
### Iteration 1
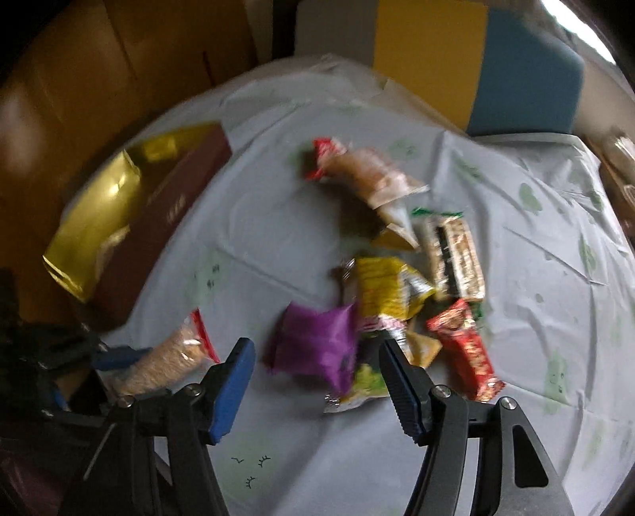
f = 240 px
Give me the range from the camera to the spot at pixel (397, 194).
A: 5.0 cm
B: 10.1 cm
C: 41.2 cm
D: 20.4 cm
D
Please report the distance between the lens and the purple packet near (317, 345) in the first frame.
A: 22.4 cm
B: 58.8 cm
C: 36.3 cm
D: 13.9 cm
D

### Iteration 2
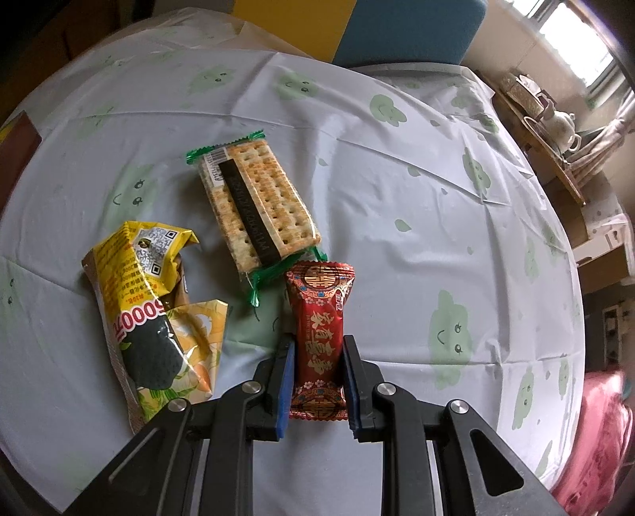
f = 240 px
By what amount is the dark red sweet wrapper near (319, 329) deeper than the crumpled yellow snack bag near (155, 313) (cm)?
2.4 cm
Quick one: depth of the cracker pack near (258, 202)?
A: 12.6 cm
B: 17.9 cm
A
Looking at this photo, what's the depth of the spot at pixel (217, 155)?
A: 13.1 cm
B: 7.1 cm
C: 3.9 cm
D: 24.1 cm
A

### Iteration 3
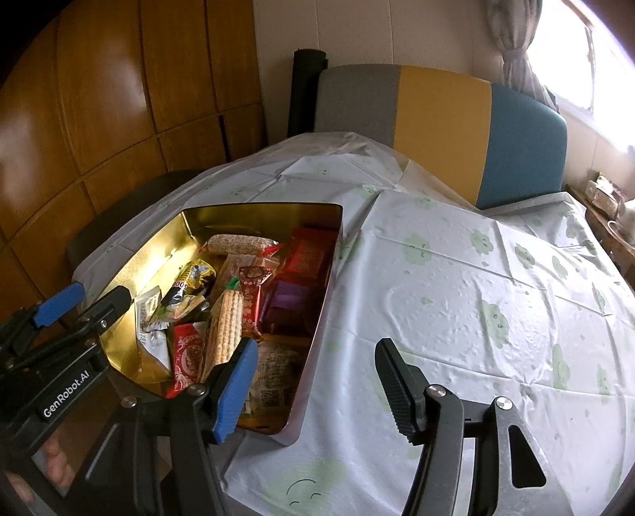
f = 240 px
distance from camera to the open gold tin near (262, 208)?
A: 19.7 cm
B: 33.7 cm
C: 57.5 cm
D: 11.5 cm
B
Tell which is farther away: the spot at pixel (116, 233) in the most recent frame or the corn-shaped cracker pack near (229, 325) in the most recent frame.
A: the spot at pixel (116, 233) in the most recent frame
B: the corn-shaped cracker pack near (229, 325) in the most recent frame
A
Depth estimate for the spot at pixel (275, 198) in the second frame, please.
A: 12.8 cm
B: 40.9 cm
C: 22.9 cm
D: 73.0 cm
A
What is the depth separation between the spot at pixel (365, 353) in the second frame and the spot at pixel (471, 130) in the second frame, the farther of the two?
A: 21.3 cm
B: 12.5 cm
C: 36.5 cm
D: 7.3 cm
B
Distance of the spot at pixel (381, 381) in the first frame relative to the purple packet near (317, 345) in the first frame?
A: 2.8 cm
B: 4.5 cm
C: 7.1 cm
B
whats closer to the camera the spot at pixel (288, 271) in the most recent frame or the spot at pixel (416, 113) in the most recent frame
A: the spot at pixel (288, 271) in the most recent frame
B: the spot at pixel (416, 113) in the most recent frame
A
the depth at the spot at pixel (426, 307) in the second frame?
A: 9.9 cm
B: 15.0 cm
B
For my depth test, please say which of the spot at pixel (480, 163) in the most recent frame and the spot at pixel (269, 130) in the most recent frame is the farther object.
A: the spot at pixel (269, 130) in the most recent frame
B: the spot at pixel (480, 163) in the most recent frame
A
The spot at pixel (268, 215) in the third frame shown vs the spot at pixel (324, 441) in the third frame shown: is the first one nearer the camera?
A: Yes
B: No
B
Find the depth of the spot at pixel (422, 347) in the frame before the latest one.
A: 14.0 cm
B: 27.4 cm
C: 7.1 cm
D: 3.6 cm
A
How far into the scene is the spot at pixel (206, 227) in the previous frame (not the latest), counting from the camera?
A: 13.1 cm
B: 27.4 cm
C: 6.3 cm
A
